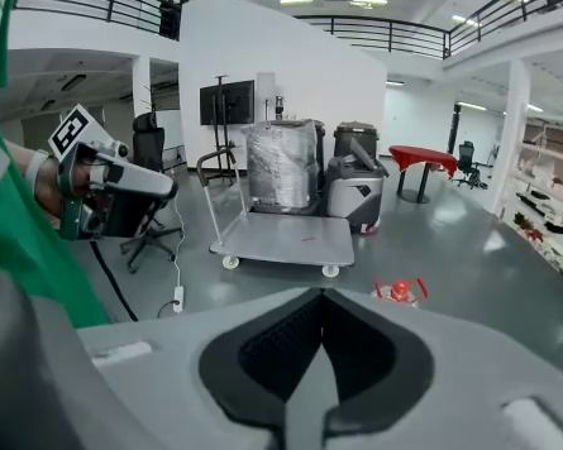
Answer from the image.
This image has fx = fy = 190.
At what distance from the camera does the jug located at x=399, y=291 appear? 0.67 meters
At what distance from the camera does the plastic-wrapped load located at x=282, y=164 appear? 1.73 meters
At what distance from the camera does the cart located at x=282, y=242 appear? 1.54 meters
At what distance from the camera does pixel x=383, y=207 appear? 2.28 meters
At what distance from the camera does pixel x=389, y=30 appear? 2.61 meters
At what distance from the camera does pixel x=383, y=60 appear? 2.96 meters
